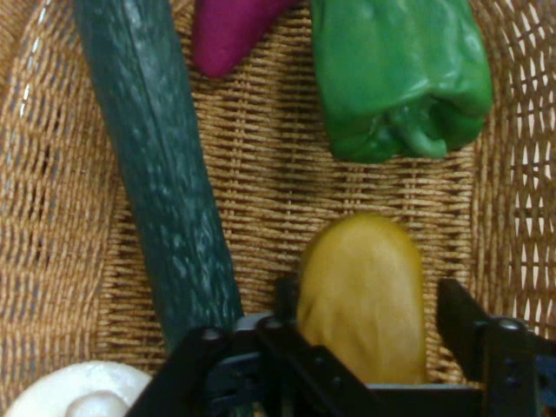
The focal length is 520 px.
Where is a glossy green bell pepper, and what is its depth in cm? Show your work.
Position in the image: (395, 78)
Edge pixels: (317, 83), (490, 73)
Size in pixels = sqrt((490 - 317)^2 + (83 - 73)^2) = 173 px
Real size ≈ 6.2 cm
Depth = focal length * real size / size in pixels = 520 * 6.2 / 173 = 18.6 cm
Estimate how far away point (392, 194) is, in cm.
25.5
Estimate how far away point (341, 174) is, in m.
0.26
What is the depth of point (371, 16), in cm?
19.1
